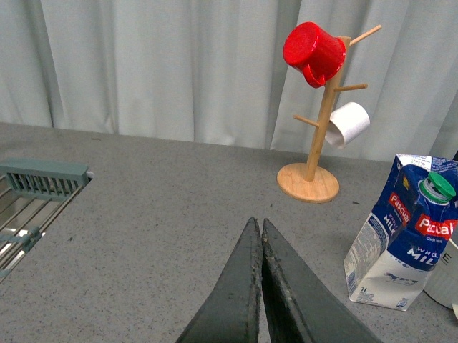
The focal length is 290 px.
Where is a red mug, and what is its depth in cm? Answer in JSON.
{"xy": [312, 53], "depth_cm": 40.6}
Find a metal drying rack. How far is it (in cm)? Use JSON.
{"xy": [33, 196], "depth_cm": 61.8}
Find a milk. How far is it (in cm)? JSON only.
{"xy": [404, 232], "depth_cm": 30.3}
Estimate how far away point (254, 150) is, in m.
0.72
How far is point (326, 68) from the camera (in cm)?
43.0
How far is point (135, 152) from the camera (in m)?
0.69
